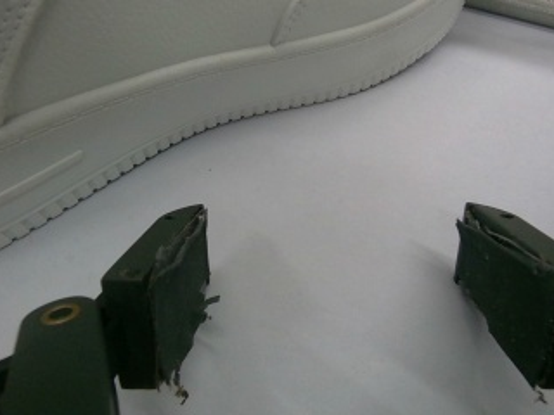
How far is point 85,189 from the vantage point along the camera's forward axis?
12.8 cm

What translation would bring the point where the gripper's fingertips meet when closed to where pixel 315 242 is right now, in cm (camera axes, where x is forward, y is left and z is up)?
(0.2, 0.4, -0.4)

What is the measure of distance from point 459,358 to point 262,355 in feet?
0.16

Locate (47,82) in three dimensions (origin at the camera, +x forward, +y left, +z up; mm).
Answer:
(100, 59, 32)

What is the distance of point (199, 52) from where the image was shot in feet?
0.39

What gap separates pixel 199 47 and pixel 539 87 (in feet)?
0.47

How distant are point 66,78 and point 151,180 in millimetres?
42

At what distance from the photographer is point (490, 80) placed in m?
0.16

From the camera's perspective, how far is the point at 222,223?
0.12 metres

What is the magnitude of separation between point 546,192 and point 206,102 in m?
0.12

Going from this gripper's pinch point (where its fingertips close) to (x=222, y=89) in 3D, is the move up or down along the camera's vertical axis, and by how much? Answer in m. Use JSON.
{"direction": "up", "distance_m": 0.047}

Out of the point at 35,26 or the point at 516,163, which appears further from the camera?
the point at 516,163

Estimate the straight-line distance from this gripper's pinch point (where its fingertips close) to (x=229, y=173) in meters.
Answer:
0.04

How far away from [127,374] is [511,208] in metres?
0.12

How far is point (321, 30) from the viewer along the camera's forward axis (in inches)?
5.14

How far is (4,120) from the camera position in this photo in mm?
100

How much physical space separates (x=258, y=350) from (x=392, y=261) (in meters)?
0.04

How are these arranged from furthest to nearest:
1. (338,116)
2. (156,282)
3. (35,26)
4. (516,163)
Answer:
(338,116) → (516,163) → (35,26) → (156,282)

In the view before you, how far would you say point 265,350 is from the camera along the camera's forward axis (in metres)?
0.10

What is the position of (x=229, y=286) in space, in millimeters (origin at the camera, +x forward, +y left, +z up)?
(107, 13, -22)

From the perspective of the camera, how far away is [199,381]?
0.302 ft

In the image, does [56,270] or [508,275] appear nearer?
[508,275]

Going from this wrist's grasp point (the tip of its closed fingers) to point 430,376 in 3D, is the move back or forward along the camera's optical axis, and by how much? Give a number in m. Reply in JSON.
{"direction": "back", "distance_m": 0.023}

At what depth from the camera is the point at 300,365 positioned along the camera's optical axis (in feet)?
0.30

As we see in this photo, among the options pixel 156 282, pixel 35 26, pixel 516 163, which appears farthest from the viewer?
pixel 516 163

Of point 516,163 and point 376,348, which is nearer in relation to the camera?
point 376,348

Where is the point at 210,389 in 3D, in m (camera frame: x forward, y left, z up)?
(0.091, 0.016, -0.044)
